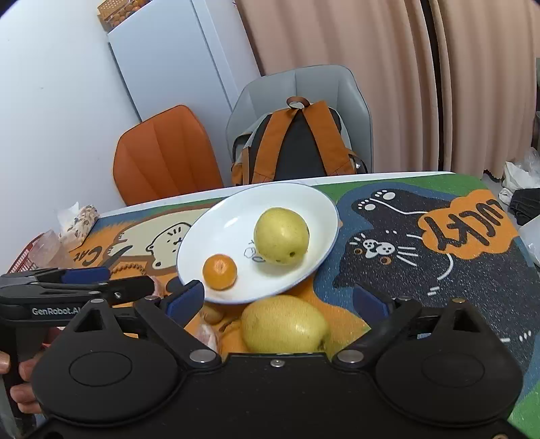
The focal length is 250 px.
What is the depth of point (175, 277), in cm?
34.2
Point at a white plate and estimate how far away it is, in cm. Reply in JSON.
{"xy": [223, 229], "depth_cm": 36.9}
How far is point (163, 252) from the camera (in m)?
0.402
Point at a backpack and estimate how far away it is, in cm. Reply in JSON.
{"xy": [289, 144], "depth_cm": 66.8}
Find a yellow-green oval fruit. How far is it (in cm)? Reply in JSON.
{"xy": [282, 232], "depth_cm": 26.1}
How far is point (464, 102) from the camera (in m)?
1.036
